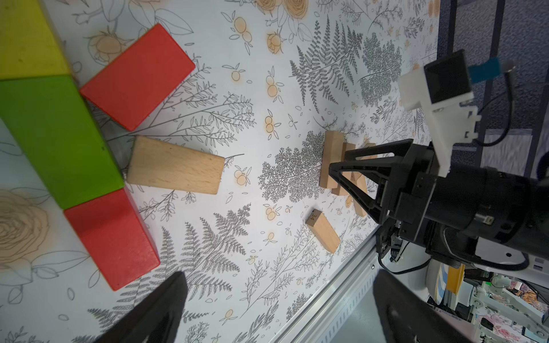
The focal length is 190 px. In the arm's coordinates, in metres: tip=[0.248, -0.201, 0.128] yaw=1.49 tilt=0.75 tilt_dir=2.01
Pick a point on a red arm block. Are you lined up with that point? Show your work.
Red arm block: pixel (130, 87)
Where the gripper would land if lowered straight down: (203, 216)
Offset right in the image ≈ -0.049 m
Offset up in the image ≈ 0.092 m
Image right, in the arm's axes = (cos(yaw), sin(yaw)) = (cos(1.49), sin(1.49)) = (0.081, 0.997)
Image up, in the arm's axes = (-sin(yaw), cos(yaw)) = (-0.997, 0.081)
Move = offset right × image right + offset up × image up = -0.049 × (0.081, 0.997) + 0.092 × (-0.997, 0.081) = (-0.096, -0.041) m
Goal = tip + move = (0.248, -0.201) + (-0.096, -0.041) = (0.152, -0.242) m
Distance to move = √((-0.096)² + (-0.041)²) = 0.104 m
Lined up (within 0.02 m)? 0.104 ≥ 0.02, so no
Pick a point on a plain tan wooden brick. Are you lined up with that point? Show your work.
Plain tan wooden brick: pixel (164, 165)
Where the gripper would land if lowered straight down: (203, 216)
Offset right in the image ≈ -0.033 m
Offset up in the image ≈ 0.049 m
Image right, in the arm's axes = (cos(yaw), sin(yaw)) = (cos(1.49), sin(1.49)) = (0.081, 0.997)
Image up, in the arm's axes = (-sin(yaw), cos(yaw)) = (-0.997, 0.081)
Move = offset right × image right + offset up × image up = -0.033 × (0.081, 0.997) + 0.049 × (-0.997, 0.081) = (-0.052, -0.029) m
Goal = tip + move = (0.248, -0.201) + (-0.052, -0.029) = (0.196, -0.230) m
Distance to move = √((-0.052)² + (-0.029)²) = 0.060 m
Lined up (within 0.02 m)? 0.060 ≥ 0.02, so no
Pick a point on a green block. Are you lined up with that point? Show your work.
Green block: pixel (50, 123)
Where the gripper would land if lowered straight down: (203, 216)
Offset right in the image ≈ -0.082 m
Offset up in the image ≈ 0.072 m
Image right, in the arm's axes = (cos(yaw), sin(yaw)) = (cos(1.49), sin(1.49)) = (0.081, 0.997)
Image up, in the arm's axes = (-sin(yaw), cos(yaw)) = (-0.997, 0.081)
Move = offset right × image right + offset up × image up = -0.082 × (0.081, 0.997) + 0.072 × (-0.997, 0.081) = (-0.078, -0.076) m
Goal = tip + move = (0.248, -0.201) + (-0.078, -0.076) = (0.170, -0.277) m
Distance to move = √((-0.078)² + (-0.076)²) = 0.109 m
Lined up (within 0.02 m)? 0.109 ≥ 0.02, so no
